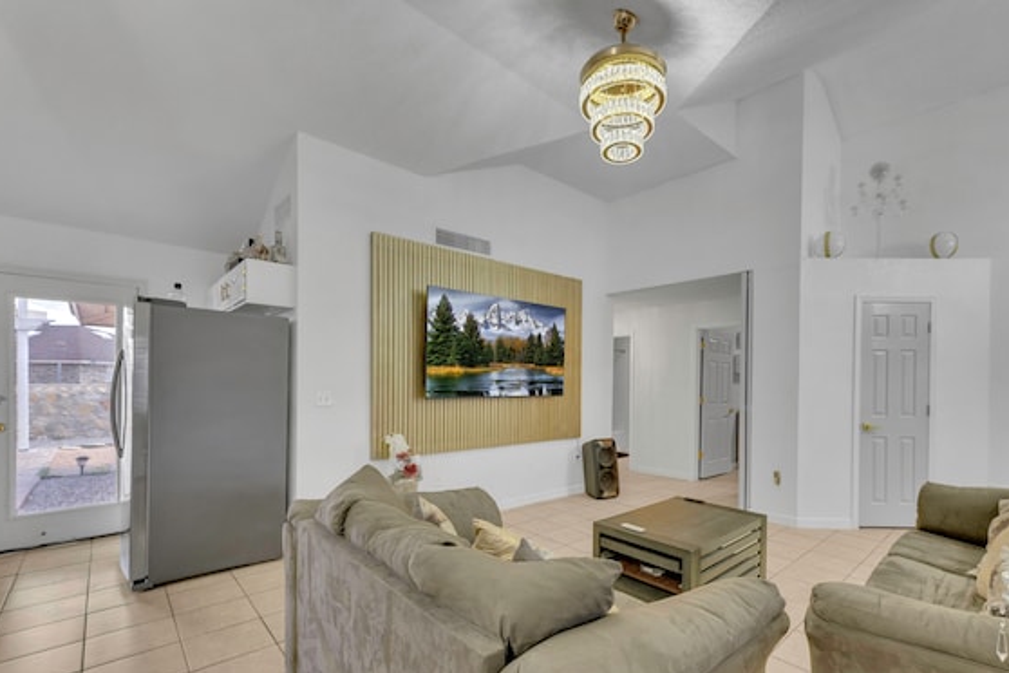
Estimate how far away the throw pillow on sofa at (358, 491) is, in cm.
163.0
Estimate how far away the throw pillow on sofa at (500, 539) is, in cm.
185.2
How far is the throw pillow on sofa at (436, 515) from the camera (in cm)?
187.4
